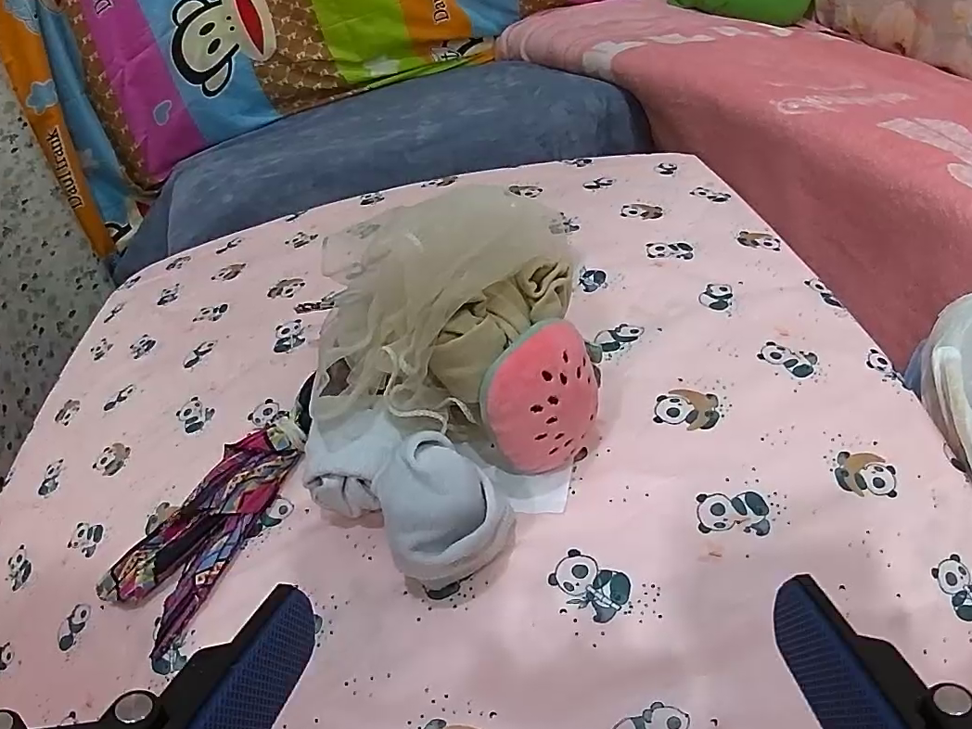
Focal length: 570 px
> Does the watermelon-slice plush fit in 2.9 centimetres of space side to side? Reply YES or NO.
NO
